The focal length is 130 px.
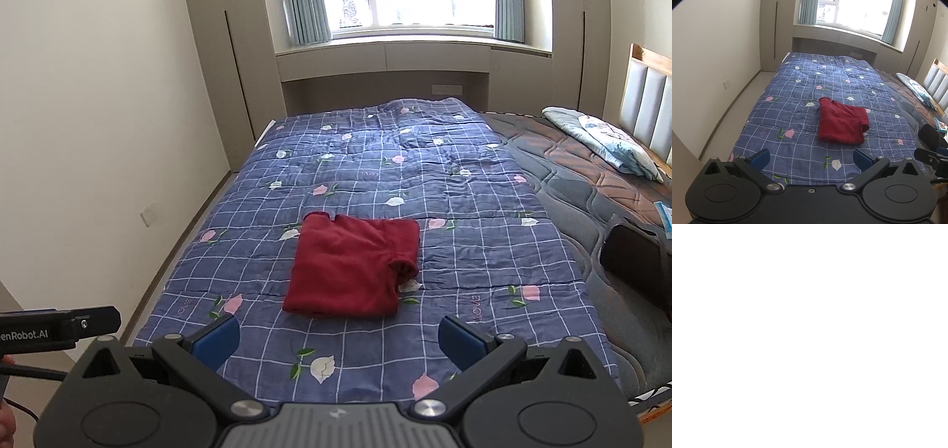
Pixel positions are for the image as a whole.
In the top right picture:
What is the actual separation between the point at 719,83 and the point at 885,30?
2741 millimetres

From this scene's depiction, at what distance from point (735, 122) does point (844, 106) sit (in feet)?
3.93

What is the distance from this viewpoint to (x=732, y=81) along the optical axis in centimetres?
134.2

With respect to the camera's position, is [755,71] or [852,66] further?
[755,71]

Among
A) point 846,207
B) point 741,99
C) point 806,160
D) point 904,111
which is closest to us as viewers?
point 846,207

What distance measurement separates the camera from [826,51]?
216.4 cm

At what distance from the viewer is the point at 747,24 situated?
4.030ft

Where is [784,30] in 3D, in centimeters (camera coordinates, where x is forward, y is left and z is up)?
(159.9, 41.3, 133.6)

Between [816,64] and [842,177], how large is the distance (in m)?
1.07

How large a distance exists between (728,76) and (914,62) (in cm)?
292.1

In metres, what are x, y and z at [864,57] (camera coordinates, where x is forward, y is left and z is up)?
(2.182, -1.027, 1.219)

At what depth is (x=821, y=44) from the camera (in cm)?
206.1

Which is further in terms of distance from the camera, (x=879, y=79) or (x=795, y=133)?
(x=879, y=79)

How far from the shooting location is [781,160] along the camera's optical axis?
474mm

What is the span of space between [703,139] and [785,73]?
40.67 inches

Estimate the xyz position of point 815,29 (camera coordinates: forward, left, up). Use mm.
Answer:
(1574, -48, 1321)

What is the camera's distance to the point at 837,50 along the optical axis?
2.15 m

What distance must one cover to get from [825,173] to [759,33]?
214.7 cm

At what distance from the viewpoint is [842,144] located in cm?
56.7

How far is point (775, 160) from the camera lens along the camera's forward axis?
1.542 ft

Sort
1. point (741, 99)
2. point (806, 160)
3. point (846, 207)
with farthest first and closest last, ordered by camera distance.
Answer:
point (741, 99), point (806, 160), point (846, 207)

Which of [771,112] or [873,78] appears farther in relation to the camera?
[873,78]

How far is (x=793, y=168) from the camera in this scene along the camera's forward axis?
460 millimetres
